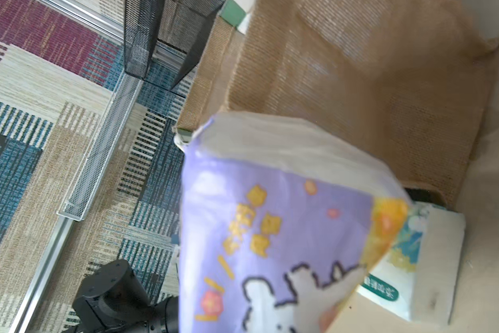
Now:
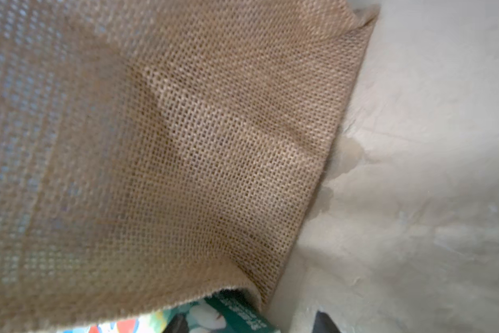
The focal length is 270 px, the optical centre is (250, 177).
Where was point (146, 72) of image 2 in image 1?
[384, 90]
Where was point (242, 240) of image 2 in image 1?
[430, 174]
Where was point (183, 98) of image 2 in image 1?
[398, 100]
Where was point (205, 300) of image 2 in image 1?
[414, 200]
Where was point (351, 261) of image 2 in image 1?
out of view
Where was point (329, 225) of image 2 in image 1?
[489, 159]
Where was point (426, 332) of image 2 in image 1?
out of view
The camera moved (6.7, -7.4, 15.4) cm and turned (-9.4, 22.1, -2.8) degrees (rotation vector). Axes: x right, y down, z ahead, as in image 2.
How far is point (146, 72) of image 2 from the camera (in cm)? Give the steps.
In image 1: (384, 90)
Lens distortion: small, but non-square pixels can throw off triangulation
Depth by eye ≈ 10.2 cm
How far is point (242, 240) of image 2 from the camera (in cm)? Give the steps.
In image 1: (430, 174)
Lens distortion: small
With the camera's turn undone = (430, 174) rotated by (9.4, -22.1, 2.8) degrees = (307, 138)
Shift in y = 138 - 240 = -102 px
Pixels from centre = 138 - 177 = -39 px
Depth = (focal length · move down - pixels from centre · move ahead) / shift = (270 · (-7.4) - (-39) · 15.4) / (-102) = (-1998 - (-600.6)) / (-102) = -1397.4 / (-102) = 13.7 cm
